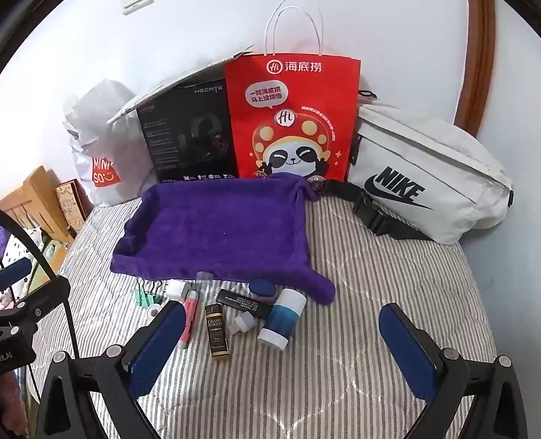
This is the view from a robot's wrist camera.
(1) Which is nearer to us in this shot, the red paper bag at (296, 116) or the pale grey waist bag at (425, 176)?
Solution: The pale grey waist bag
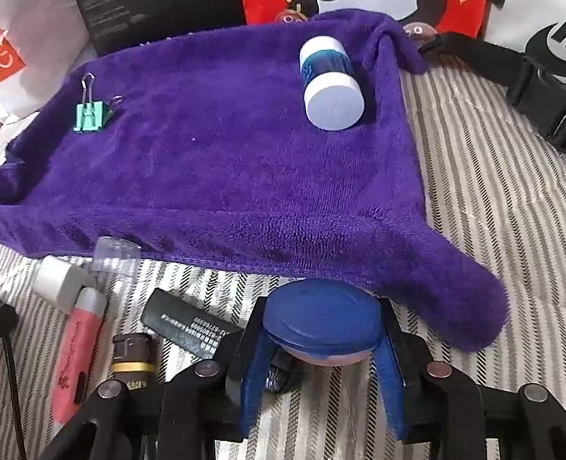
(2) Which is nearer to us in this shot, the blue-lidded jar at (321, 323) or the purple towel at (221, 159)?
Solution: The blue-lidded jar
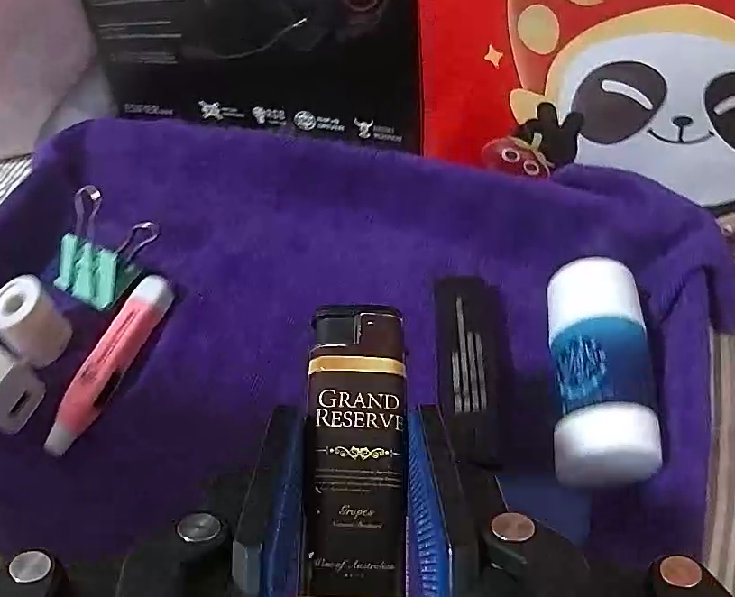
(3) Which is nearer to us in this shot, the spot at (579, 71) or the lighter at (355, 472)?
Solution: The lighter at (355, 472)
